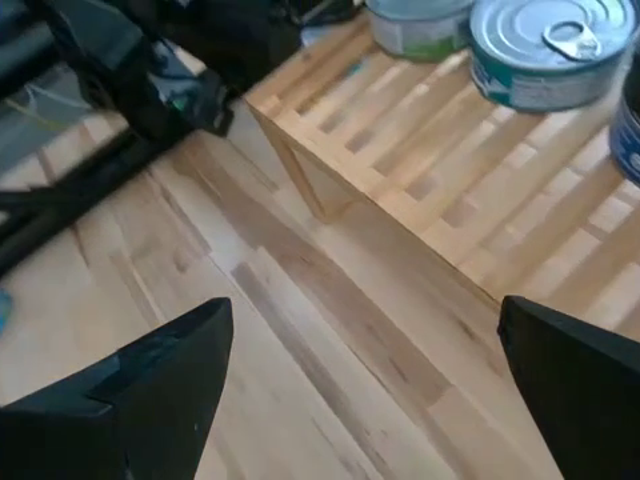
Relative to the camera, point [155, 266] sits at a depth of 19.4 inches.
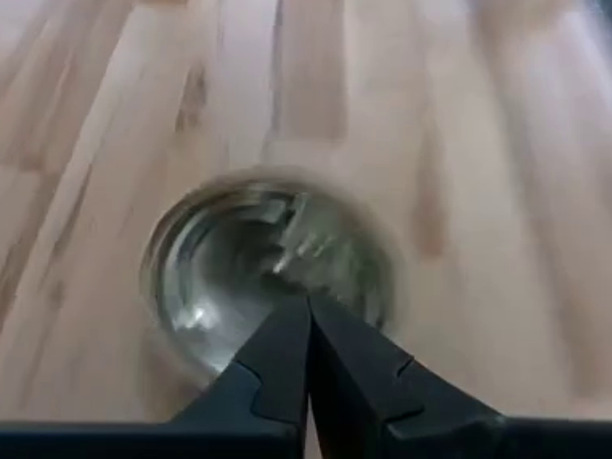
Relative to the camera, point [368, 178] sits at a depth of 10.3 inches.
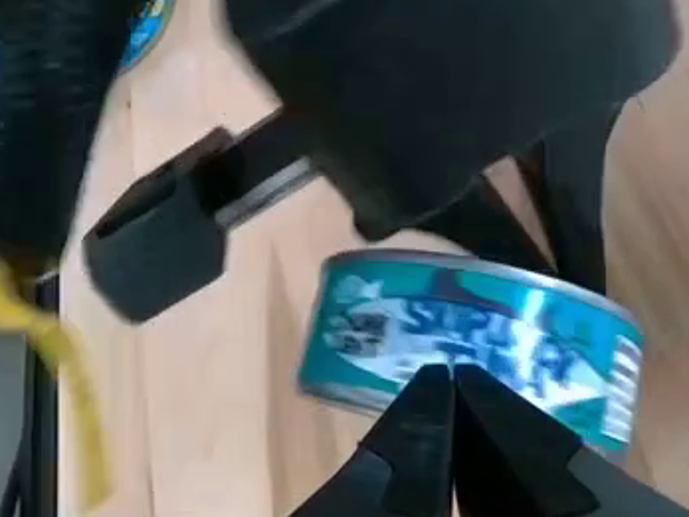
Relative to the camera, point [303, 208] sits at a depth of 10.7 inches.
